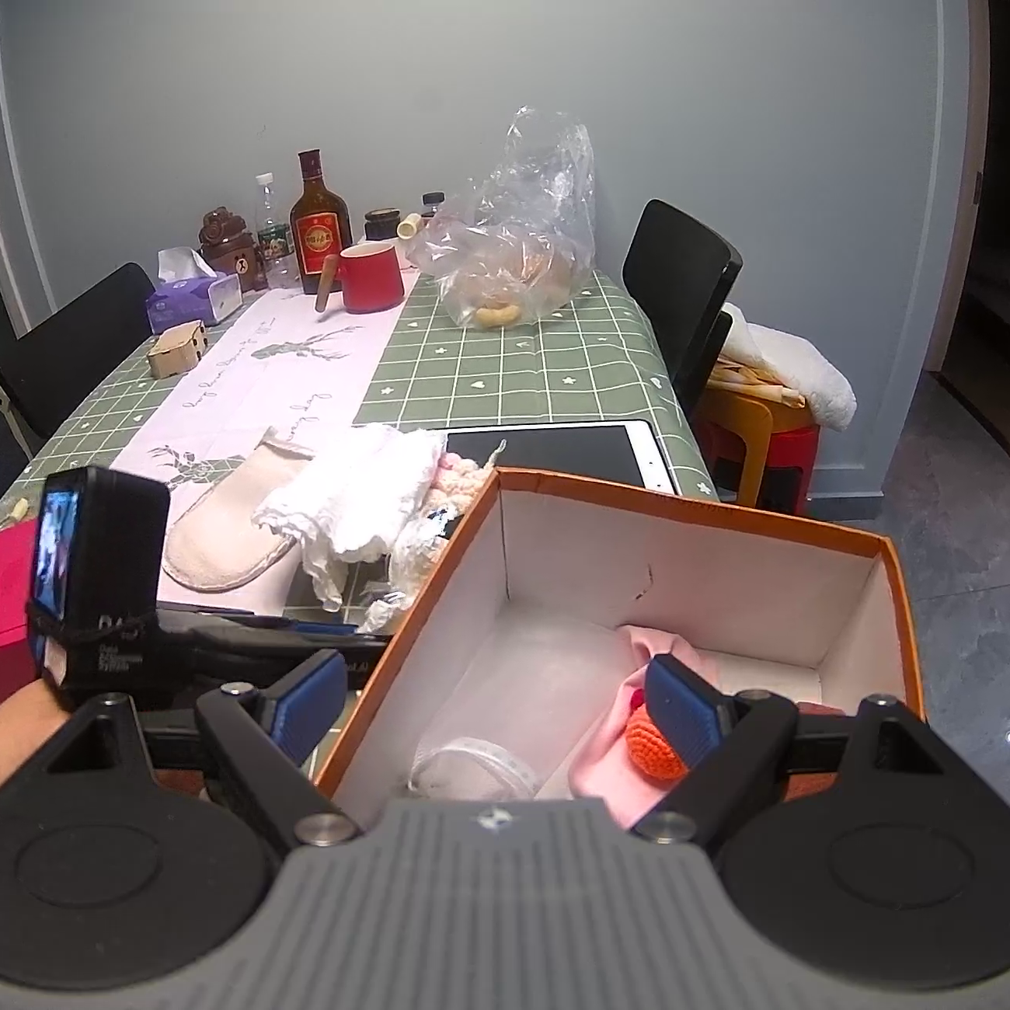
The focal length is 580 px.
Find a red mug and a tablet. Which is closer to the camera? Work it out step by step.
Red mug: pixel (366, 268), depth ≈ 75.9 cm
Tablet: pixel (607, 451), depth ≈ 49.0 cm
Compare the depths: 49.0 < 75.9
Closer: tablet
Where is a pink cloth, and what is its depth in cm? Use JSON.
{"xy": [604, 769], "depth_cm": 28.8}
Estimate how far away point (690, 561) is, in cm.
29.7
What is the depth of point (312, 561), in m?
0.349
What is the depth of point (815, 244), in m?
0.985
